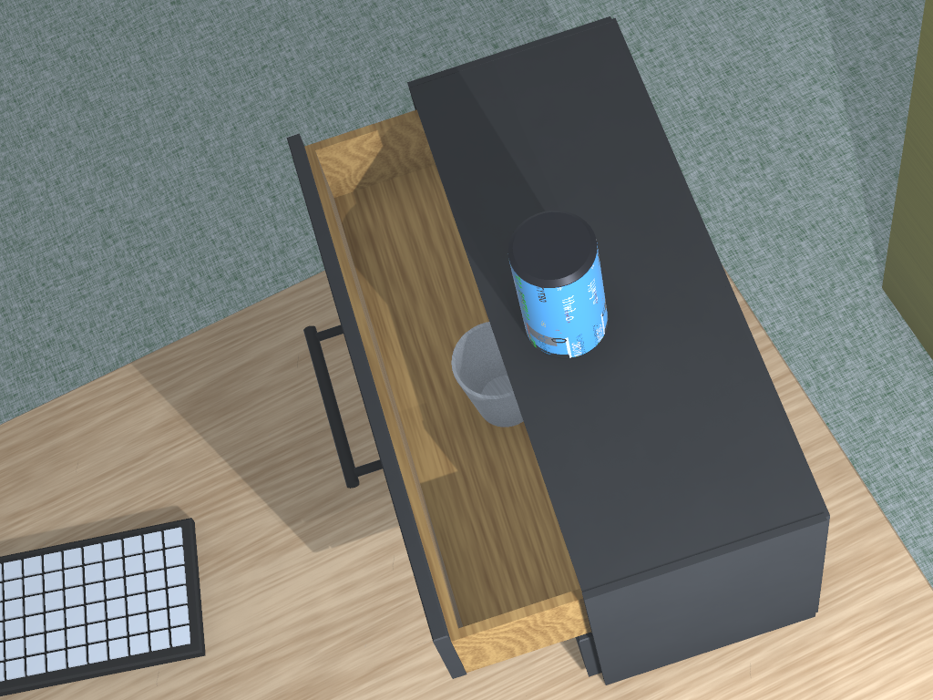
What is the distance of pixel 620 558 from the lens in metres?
1.24

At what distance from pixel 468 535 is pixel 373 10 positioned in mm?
1452

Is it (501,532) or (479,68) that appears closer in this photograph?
(501,532)

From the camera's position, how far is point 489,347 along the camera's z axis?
55.20 inches

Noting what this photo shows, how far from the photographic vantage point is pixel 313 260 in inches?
96.38

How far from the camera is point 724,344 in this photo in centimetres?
130.8

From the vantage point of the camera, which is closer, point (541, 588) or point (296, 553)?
point (541, 588)

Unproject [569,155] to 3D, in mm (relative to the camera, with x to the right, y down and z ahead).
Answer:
(87, -164, 1410)

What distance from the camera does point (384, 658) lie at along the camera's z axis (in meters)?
1.46

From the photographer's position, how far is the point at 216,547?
5.034 ft

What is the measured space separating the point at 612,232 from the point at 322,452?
0.37m

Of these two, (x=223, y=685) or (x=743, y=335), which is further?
(x=223, y=685)

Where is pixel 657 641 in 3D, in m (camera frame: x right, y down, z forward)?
(0.155, 0.236, 1.359)

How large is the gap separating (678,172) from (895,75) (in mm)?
1184

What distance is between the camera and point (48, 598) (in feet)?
4.97

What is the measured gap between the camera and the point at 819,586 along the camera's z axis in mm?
1367

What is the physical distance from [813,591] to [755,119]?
1.22 meters
